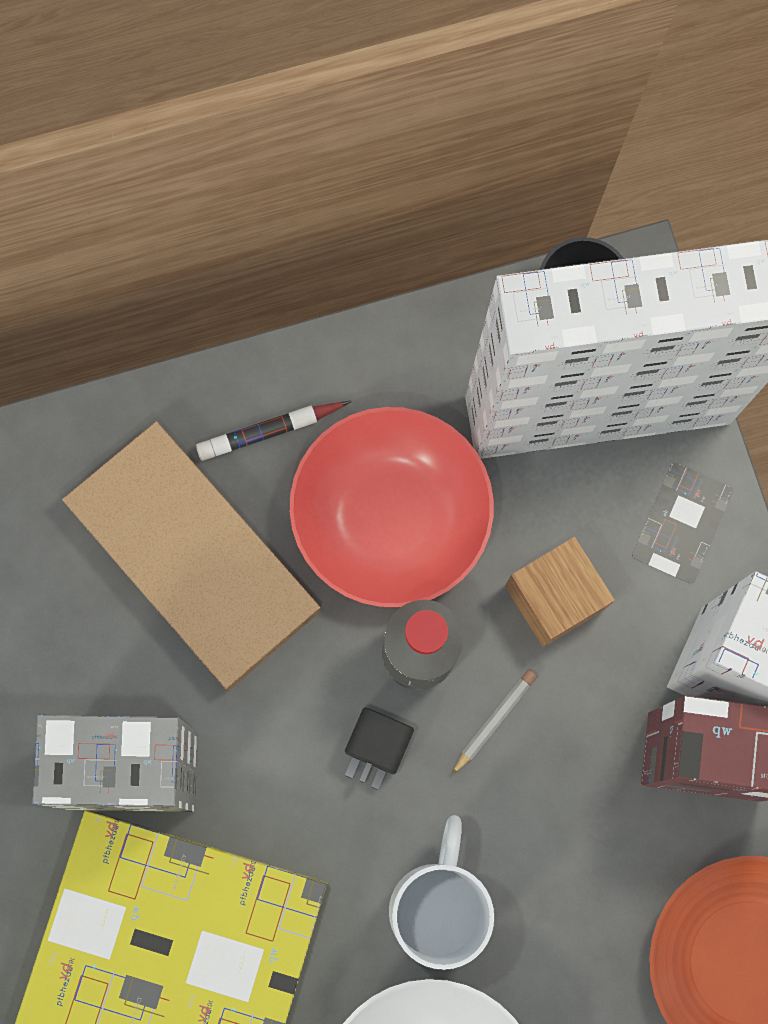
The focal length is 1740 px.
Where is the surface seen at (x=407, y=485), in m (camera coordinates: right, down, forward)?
(0.019, -0.021, 1.394)

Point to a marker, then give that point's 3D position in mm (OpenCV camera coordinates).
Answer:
(265,430), at (-94, -65, 1390)

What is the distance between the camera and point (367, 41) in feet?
6.99

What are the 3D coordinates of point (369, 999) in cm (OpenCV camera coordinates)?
(-1.1, 35.6, 127.3)

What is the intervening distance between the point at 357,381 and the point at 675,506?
0.902ft

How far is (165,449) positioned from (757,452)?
0.91m

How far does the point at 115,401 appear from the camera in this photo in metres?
1.41

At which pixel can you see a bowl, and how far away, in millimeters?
(391,506), 1390 millimeters

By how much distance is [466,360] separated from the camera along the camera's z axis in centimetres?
141.9

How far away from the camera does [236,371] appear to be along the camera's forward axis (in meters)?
1.41

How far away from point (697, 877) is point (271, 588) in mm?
392

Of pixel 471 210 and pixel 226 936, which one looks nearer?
pixel 226 936

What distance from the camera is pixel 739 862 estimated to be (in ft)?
4.34

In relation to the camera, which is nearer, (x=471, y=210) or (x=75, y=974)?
(x=75, y=974)

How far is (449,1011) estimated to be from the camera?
130.8 cm

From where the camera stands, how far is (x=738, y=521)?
1398 millimetres

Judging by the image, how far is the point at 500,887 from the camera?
1.34 metres

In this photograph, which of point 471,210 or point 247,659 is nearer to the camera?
point 247,659

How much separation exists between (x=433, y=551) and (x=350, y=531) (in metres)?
0.07
